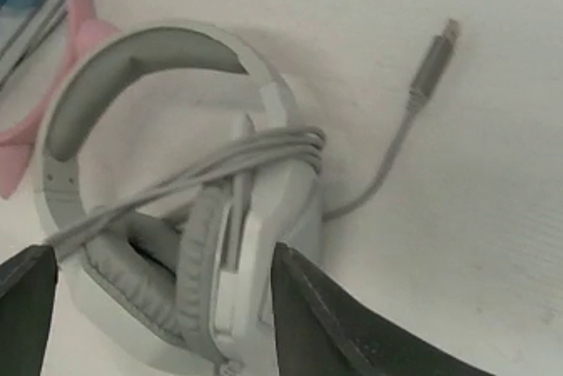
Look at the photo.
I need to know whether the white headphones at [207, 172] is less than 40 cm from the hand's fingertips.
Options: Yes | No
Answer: Yes
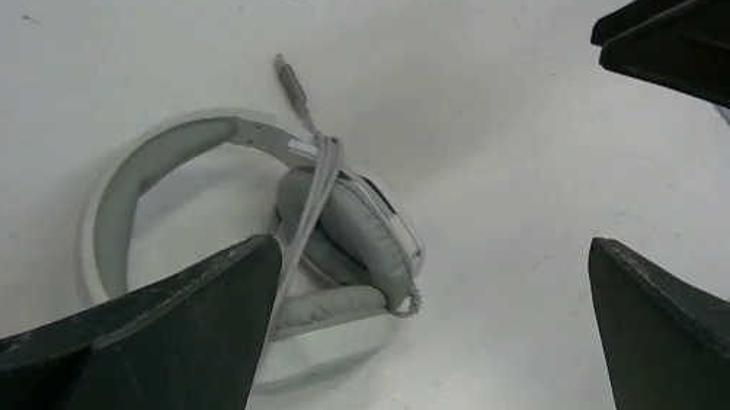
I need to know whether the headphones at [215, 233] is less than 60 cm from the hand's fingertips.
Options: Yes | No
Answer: Yes
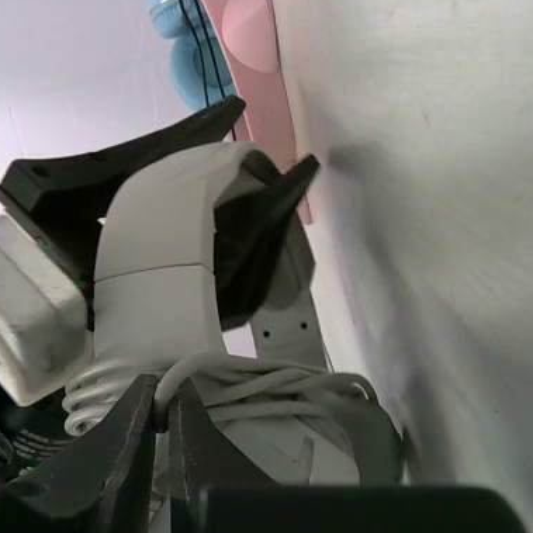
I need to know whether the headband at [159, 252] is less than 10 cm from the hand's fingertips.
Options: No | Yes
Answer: Yes
